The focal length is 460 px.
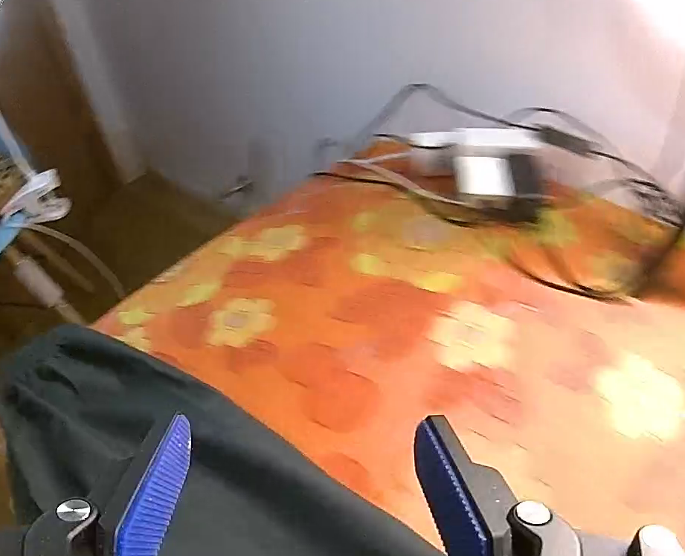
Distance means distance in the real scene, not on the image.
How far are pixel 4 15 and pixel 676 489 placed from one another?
1.848m

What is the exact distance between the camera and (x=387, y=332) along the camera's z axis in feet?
1.189

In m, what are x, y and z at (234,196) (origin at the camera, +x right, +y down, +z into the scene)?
(-0.274, -0.212, 1.163)

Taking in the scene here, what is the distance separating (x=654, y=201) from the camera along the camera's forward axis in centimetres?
40.7

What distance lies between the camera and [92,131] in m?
1.486

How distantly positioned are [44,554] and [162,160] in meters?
1.568

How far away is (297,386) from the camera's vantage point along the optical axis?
1.096 ft

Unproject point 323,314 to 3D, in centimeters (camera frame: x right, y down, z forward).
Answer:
(-1.6, 3.1, 39.1)

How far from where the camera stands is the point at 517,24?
0.420 metres

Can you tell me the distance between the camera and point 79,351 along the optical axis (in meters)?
0.385

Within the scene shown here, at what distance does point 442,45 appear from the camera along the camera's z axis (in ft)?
1.664

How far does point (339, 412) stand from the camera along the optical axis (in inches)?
12.21

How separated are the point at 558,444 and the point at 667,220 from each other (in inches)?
11.88

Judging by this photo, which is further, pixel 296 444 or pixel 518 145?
pixel 518 145

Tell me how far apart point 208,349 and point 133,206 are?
129.9 centimetres

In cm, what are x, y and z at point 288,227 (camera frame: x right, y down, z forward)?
(-5.9, -5.7, 51.6)

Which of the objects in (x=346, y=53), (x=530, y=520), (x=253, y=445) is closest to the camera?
(x=530, y=520)

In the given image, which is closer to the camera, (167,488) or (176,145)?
(167,488)

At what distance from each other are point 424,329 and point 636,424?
178 mm

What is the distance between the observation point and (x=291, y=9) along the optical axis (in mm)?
645

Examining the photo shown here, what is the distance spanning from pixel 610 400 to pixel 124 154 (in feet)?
5.780

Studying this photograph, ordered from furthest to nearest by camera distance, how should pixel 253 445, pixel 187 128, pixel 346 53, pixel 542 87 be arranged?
1. pixel 187 128
2. pixel 346 53
3. pixel 542 87
4. pixel 253 445

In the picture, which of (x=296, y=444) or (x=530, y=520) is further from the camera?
(x=296, y=444)
